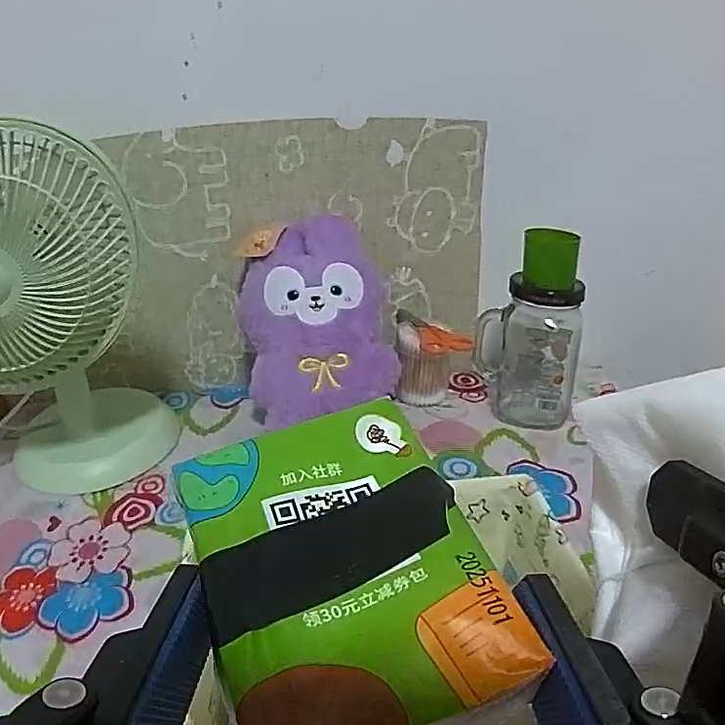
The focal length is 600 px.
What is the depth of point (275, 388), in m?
0.53
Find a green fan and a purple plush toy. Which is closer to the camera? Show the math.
Green fan: at (2, 236), depth: about 33.6 cm
Purple plush toy: at (311, 299), depth: about 53.1 cm
Comparison: 33.6 < 53.1
Answer: green fan
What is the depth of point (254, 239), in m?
0.56
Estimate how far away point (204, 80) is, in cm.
50.0
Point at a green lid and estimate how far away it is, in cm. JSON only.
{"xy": [549, 262], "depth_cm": 49.8}
